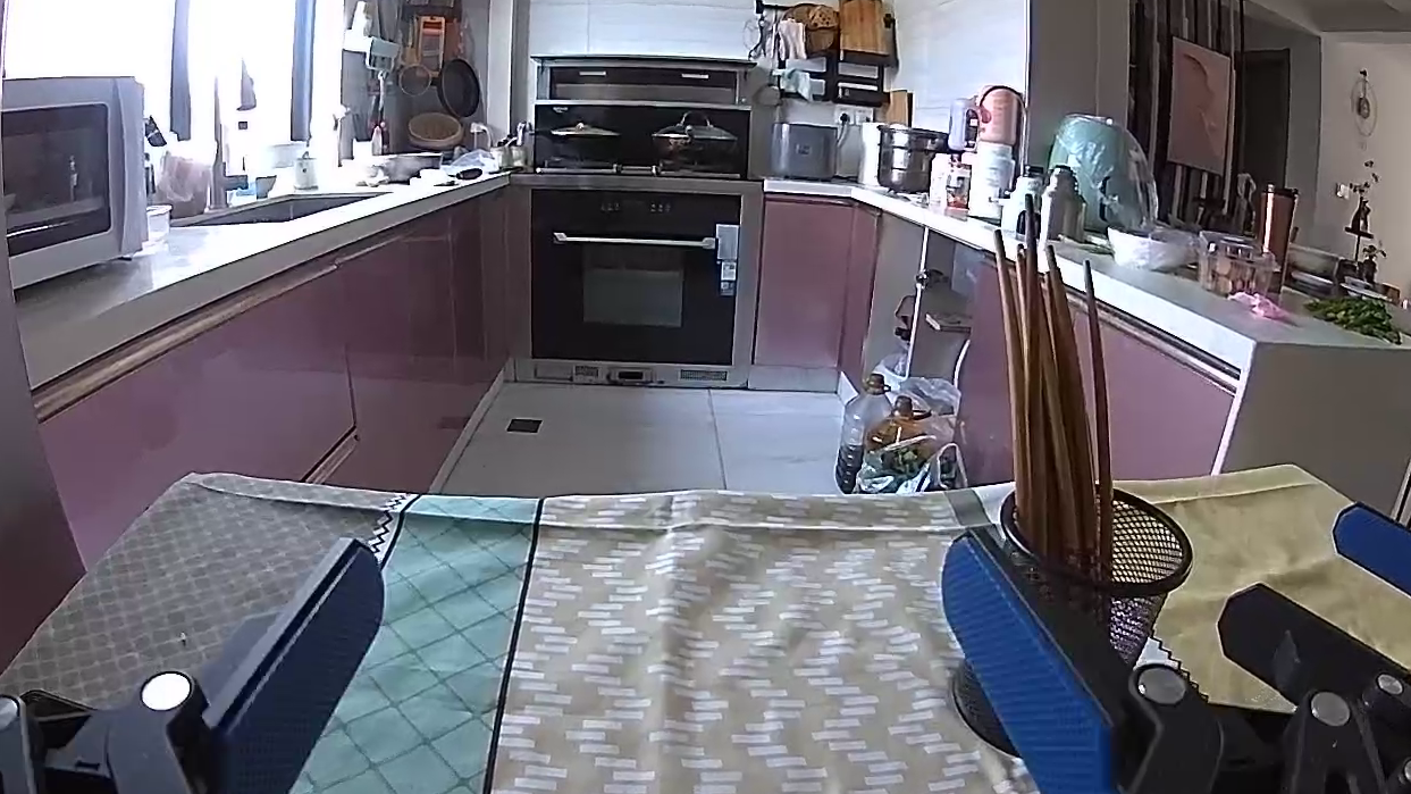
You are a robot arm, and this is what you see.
Prompt: I'm about to grab the oven at pixel [640, 272]. How wide is it? Report lengths in m.
Response: ~0.81 meters

Prompt: Determine the distance from the yellow towel at pixel [1239, 528] to the oven at pixel [640, 272]. Report lengths in m.
Response: ~2.22 meters

Prompt: Checking: how far is the yellow towel from my camera right now? Report lengths in m.
Response: ~0.38 meters

